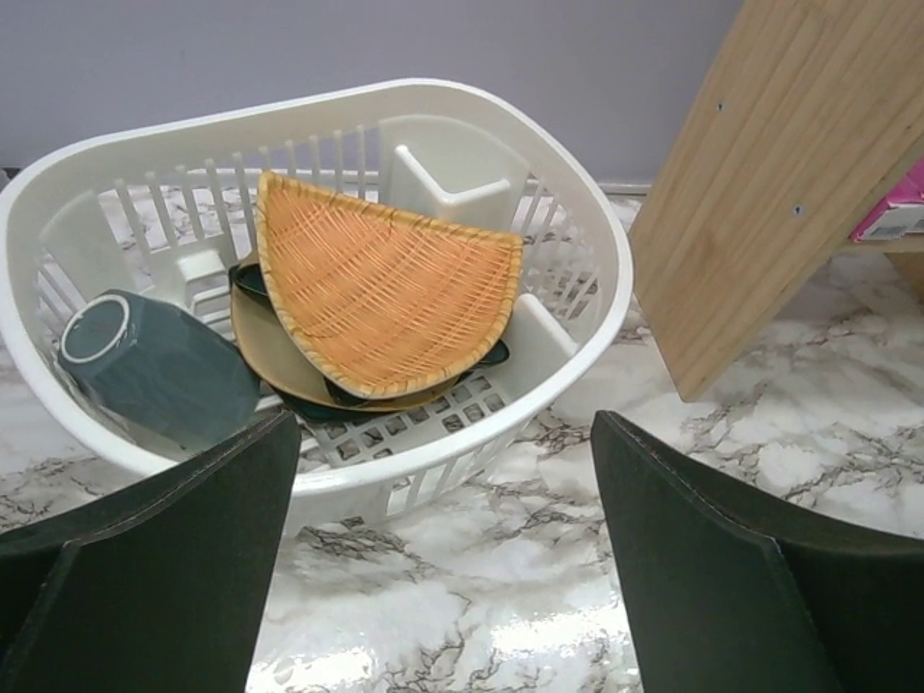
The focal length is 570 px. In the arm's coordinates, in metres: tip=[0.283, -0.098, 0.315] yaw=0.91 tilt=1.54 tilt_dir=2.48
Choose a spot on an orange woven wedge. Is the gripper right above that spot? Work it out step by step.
Orange woven wedge: at (393, 296)
Going straight down, the gripper lands at: (389, 648)
Error right in the image ≈ -0.021 m
Error up in the image ≈ 0.252 m
Image right, in the arm's axes = (cos(yaw), sin(yaw)) = (cos(0.91), sin(0.91)) = (0.614, 0.790)
Image up, in the arm's axes = (-sin(yaw), cos(yaw)) = (-0.790, 0.614)
Move = error right × image right + error up × image up = -0.021 × (0.614, 0.790) + 0.252 × (-0.790, 0.614) = (-0.212, 0.138) m
New position = tip + move = (0.283, -0.098) + (-0.212, 0.138) = (0.071, 0.040) m
Length of the move = √((-0.212)² + 0.138²) = 0.253 m
Lined up (within 0.02 m)? 0.253 ≥ 0.02, so no
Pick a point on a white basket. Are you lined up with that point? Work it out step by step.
White basket: at (459, 155)
Going straight down, the gripper lands at: (389, 648)
Error right in the image ≈ 0.027 m
Error up in the image ≈ 0.400 m
Image right, in the arm's axes = (cos(yaw), sin(yaw)) = (cos(0.91), sin(0.91)) = (0.614, 0.790)
Image up, in the arm's axes = (-sin(yaw), cos(yaw)) = (-0.790, 0.614)
Move = error right × image right + error up × image up = 0.027 × (0.614, 0.790) + 0.400 × (-0.790, 0.614) = (-0.299, 0.267) m
New position = tip + move = (0.283, -0.098) + (-0.299, 0.267) = (-0.016, 0.169) m
Length of the move = √((-0.299)² + 0.267²) = 0.401 m
Lined up (within 0.02 m)? 0.401 ≥ 0.02, so no
